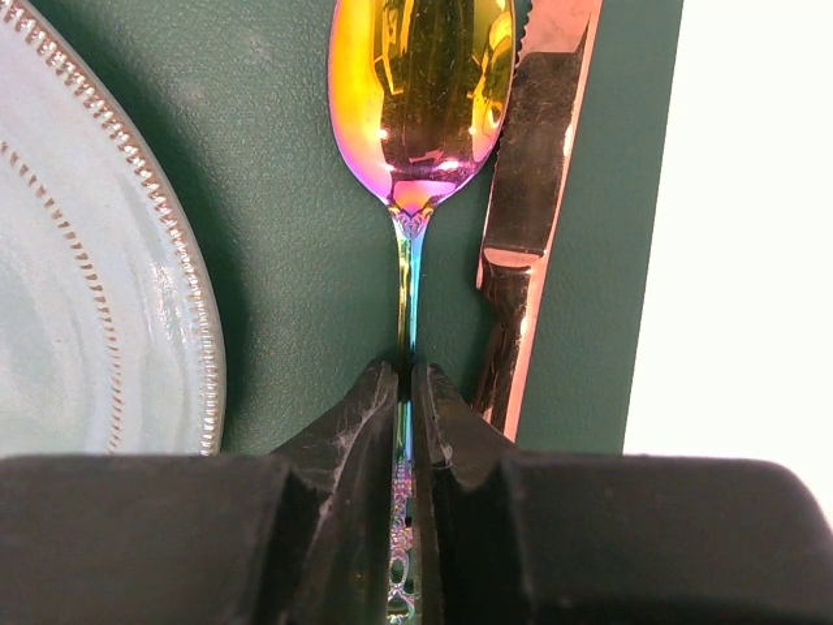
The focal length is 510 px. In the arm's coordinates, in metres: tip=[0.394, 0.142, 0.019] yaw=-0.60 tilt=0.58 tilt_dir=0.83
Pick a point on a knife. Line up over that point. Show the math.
Knife: pixel (534, 169)
Spot straight below the gripper: (404, 372)
Offset right in the image ≈ 0.035 m
Offset up in the image ≈ 0.058 m
Image right, in the arm's axes = (cos(yaw), sin(yaw)) = (cos(-0.60), sin(-0.60)) = (0.825, -0.565)
Image up, in the arm's axes = (-sin(yaw), cos(yaw)) = (0.565, 0.825)
Move = offset right × image right + offset up × image up = 0.035 × (0.825, -0.565) + 0.058 × (0.565, 0.825) = (0.062, 0.028) m
Goal = tip + move = (0.394, 0.142) + (0.062, 0.028) = (0.456, 0.170) m
Length of the move = √(0.062² + 0.028²) = 0.068 m
Already lined up (within 0.02 m)? 0.068 ≥ 0.02, so no
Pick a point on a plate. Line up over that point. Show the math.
Plate: pixel (78, 287)
Spot straight below the gripper: (404, 372)
Offset right in the image ≈ -0.083 m
Offset up in the image ≈ 0.029 m
Image right, in the arm's axes = (cos(yaw), sin(yaw)) = (cos(-0.60), sin(-0.60)) = (0.825, -0.565)
Image up, in the arm's axes = (-sin(yaw), cos(yaw)) = (0.565, 0.825)
Move = offset right × image right + offset up × image up = -0.083 × (0.825, -0.565) + 0.029 × (0.565, 0.825) = (-0.052, 0.071) m
Goal = tip + move = (0.394, 0.142) + (-0.052, 0.071) = (0.342, 0.213) m
Length of the move = √((-0.052)² + 0.071²) = 0.088 m
Already lined up (within 0.02 m)? 0.088 ≥ 0.02, so no
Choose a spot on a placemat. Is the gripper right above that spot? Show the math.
Placemat: pixel (286, 261)
Spot straight below the gripper: (404, 372)
Offset right in the image ≈ -0.033 m
Offset up in the image ≈ 0.033 m
Image right, in the arm's axes = (cos(yaw), sin(yaw)) = (cos(-0.60), sin(-0.60)) = (0.825, -0.565)
Image up, in the arm's axes = (-sin(yaw), cos(yaw)) = (0.565, 0.825)
Move = offset right × image right + offset up × image up = -0.033 × (0.825, -0.565) + 0.033 × (0.565, 0.825) = (-0.009, 0.046) m
Goal = tip + move = (0.394, 0.142) + (-0.009, 0.046) = (0.385, 0.188) m
Length of the move = √((-0.009)² + 0.046²) = 0.047 m
Lined up (within 0.02 m)? 0.047 ≥ 0.02, so no
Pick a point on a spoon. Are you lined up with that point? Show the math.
Spoon: pixel (417, 91)
Spot straight below the gripper: (404, 372)
Offset right in the image ≈ 0.002 m
Offset up in the image ≈ 0.075 m
Image right, in the arm's axes = (cos(yaw), sin(yaw)) = (cos(-0.60), sin(-0.60)) = (0.825, -0.565)
Image up, in the arm's axes = (-sin(yaw), cos(yaw)) = (0.565, 0.825)
Move = offset right × image right + offset up × image up = 0.002 × (0.825, -0.565) + 0.075 × (0.565, 0.825) = (0.044, 0.061) m
Goal = tip + move = (0.394, 0.142) + (0.044, 0.061) = (0.438, 0.203) m
Length of the move = √(0.044² + 0.061²) = 0.075 m
Lined up (within 0.02 m)? 0.075 ≥ 0.02, so no
